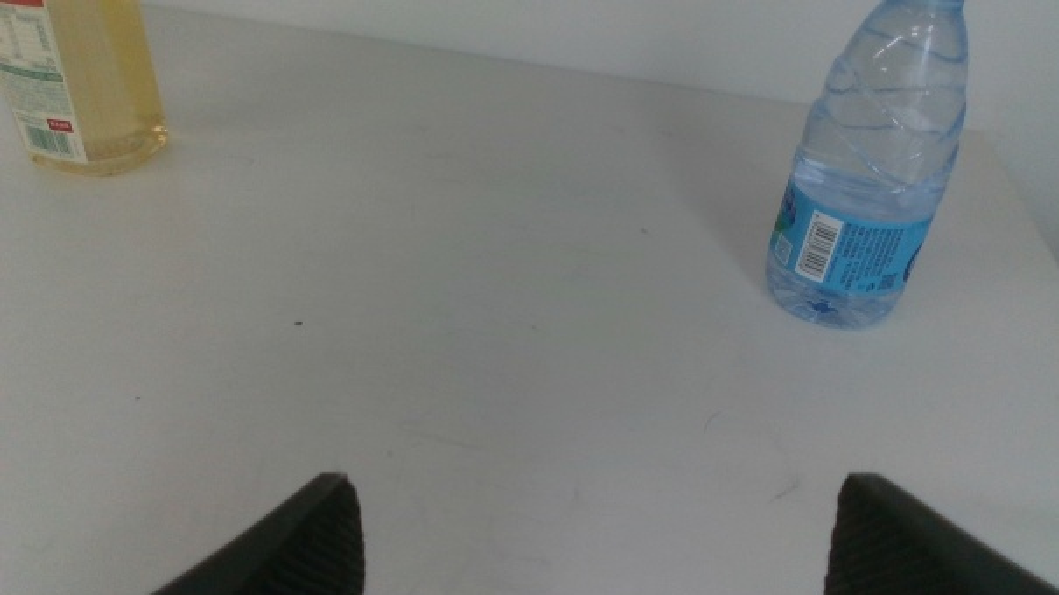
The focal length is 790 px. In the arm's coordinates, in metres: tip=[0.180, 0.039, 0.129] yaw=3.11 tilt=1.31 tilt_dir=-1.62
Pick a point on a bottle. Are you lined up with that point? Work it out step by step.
Bottle: at (877, 149)
Spot straight below the gripper: below the picture
Gap right in the picture: about 0.125 m
Gap up in the picture: about 0.224 m
Picture right, in the arm's axes = (cos(yaw), sin(yaw)) = (cos(3.11), sin(3.11)) = (-1.000, 0.032)
Picture up, in the arm's axes = (-sin(yaw), cos(yaw)) = (-0.032, -1.000)
Move = gap right * picture right + gap up * picture up = 0.125 * (-1.000, 0.032) + 0.224 * (-0.032, -1.000) = (-0.132, -0.220) m
New position = tip + move = (0.180, 0.039) + (-0.132, -0.220) = (0.048, -0.181) m
Length of the move = sqrt((-0.132)^2 + (-0.220)^2) = 0.257 m
Lined up (within 0.02 m)? 0.257 >= 0.02, so no
